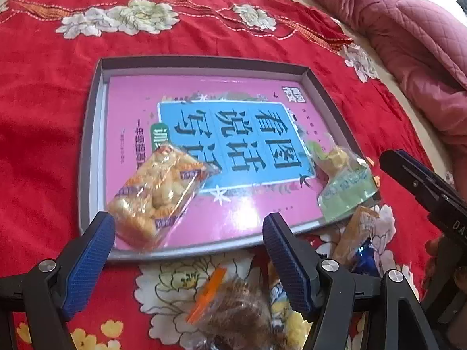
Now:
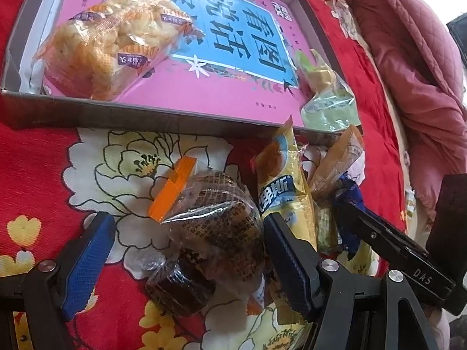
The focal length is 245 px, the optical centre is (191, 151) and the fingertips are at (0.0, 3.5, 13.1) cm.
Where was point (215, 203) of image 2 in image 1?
[233, 307]
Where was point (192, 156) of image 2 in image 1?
[224, 267]
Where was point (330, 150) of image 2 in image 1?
[348, 226]
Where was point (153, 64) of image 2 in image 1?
[183, 210]
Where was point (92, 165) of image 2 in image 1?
[152, 285]
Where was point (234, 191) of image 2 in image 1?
[246, 298]
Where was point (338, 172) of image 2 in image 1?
[353, 249]
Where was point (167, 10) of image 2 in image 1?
[185, 165]
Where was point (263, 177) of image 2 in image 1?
[272, 280]
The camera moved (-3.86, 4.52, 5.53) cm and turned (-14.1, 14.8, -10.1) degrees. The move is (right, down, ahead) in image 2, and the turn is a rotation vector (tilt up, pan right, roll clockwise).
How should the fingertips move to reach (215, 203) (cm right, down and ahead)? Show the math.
In image 1: (233, 307)
Lens distortion: large, but it mostly cancels out here
Without the rotation = (233, 307) rotated by (14.1, -14.8, 10.1) degrees = (148, 232)
Parallax in x = 148 - 215 = -67 px
Pixels from centre = 148 - 191 = -43 px
Depth = (focal length · move right - pixels from centre · move ahead) / parallax = (245 · (-3.86) - (-43) · 5.53) / (-67) = (-945.7 - (-237.79)) / (-67) = -707.91 / (-67) = 10.6 cm
Right of the camera = (x - centre x) · depth / focal length = (215 - 191) · 10.6 / 245 = 1.0 cm
Down from the camera = (y - centre y) · depth / focal length = (203 - 151) · 10.6 / 245 = 2.2 cm
From the fingertips = (right, down, depth) - fingertips = (1.0, 2.2, 10.6) - (0.0, 3.5, 13.1) = (1.0, -1.3, -2.5) cm
Between the fingers? maybe
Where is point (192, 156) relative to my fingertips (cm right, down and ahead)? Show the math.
In image 1: (224, 267)
Lens distortion: large, but it mostly cancels out here
Without the rotation = (224, 267) rotated by (14.1, -14.8, 10.1) degrees = (146, 199)
Parallax in x = 146 - 192 = -46 px
Pixels from centre = 146 - 191 = -45 px
Depth = (focal length · move right - pixels from centre · move ahead) / parallax = (245 · (-3.86) - (-45) · 5.53) / (-46) = (-945.7 - (-248.85)) / (-46) = -696.85 / (-46) = 15.1 cm
Right of the camera = (x - centre x) · depth / focal length = (192 - 191) · 15.1 / 245 = 0.1 cm
Down from the camera = (y - centre y) · depth / focal length = (156 - 151) · 15.1 / 245 = 0.3 cm
From the fingertips = (right, down, depth) - fingertips = (0.1, 0.3, 15.1) - (0.0, 3.5, 13.1) = (0.1, -3.2, 2.0) cm
Between the fingers? no
